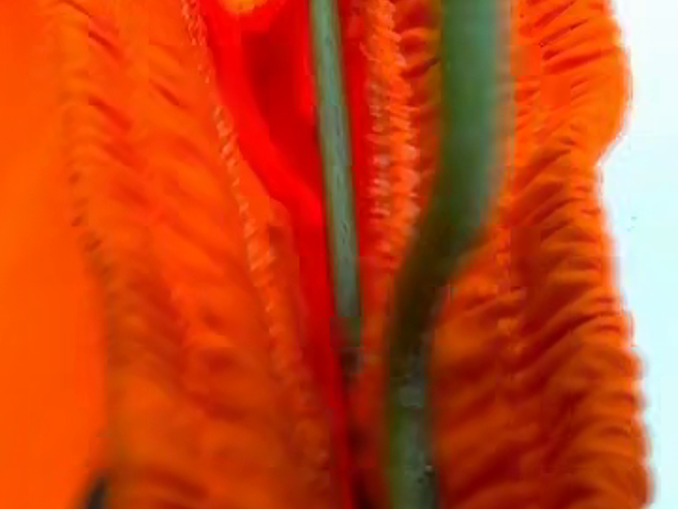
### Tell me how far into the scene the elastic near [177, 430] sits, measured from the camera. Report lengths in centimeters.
9.7

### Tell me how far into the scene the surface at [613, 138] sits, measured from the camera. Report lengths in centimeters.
10.4

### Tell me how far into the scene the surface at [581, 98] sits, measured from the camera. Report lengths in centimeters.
10.7

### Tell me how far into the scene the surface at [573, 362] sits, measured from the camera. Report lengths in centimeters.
9.3

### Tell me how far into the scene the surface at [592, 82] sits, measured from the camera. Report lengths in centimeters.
10.9

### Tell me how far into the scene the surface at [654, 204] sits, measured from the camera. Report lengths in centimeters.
30.4

